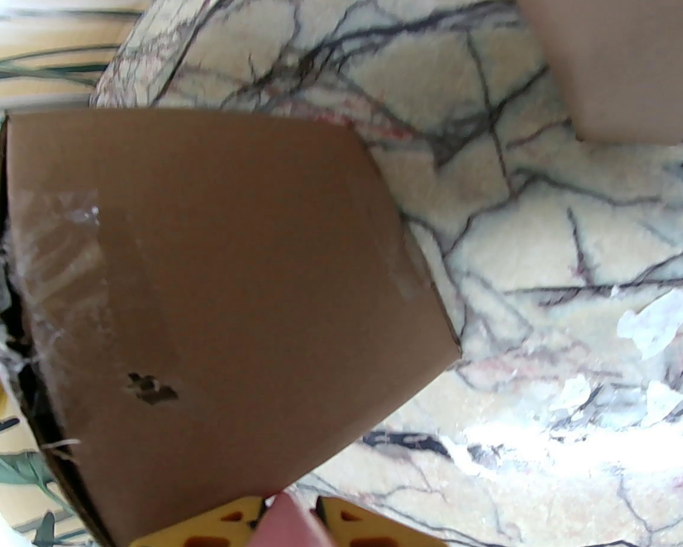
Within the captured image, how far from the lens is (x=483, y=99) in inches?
6.10

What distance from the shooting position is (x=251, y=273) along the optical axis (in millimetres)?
114

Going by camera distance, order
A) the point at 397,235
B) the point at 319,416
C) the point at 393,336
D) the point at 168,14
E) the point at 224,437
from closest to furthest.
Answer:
the point at 224,437
the point at 319,416
the point at 393,336
the point at 397,235
the point at 168,14

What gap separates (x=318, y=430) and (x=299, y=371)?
18 millimetres

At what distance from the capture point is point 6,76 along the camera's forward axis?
1.151 feet

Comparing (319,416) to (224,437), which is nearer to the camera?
(224,437)

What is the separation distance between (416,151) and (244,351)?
0.418ft

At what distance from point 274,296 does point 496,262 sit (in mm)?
102

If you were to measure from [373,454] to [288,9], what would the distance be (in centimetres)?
28.6

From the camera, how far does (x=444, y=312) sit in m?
0.18

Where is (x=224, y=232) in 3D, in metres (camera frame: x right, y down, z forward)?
(-0.033, -0.012, 0.112)

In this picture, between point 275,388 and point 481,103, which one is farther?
point 481,103

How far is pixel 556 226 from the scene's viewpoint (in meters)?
0.15

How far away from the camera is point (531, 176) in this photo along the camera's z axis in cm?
14.9

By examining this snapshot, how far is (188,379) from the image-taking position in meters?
0.09

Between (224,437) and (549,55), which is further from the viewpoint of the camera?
(549,55)

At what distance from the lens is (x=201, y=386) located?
0.09 metres

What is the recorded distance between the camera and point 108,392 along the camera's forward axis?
7.3 cm

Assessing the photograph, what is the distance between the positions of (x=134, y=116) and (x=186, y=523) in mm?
112

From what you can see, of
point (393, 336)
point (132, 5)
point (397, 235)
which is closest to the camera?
point (393, 336)

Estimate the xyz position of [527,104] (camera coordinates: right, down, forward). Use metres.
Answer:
(0.080, -0.070, 0.142)

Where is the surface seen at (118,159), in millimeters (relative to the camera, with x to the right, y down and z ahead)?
(-60, -32, 94)

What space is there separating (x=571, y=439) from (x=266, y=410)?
0.472 feet
